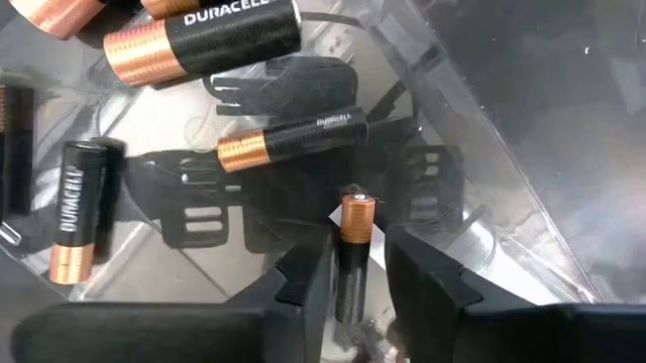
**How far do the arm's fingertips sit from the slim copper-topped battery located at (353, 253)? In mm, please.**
10 mm

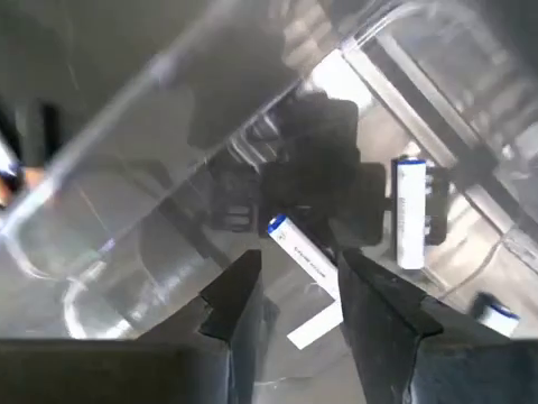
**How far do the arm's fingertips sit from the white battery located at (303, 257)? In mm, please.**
43 mm

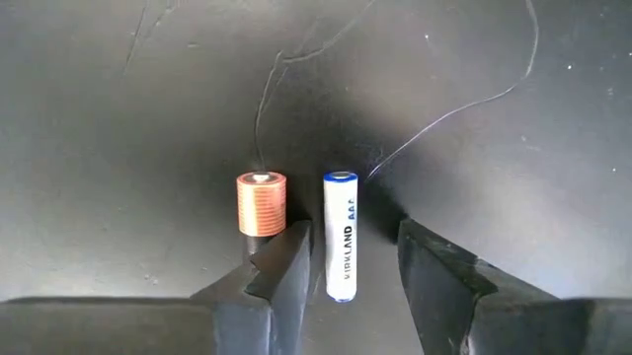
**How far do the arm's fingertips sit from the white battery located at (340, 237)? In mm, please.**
16 mm

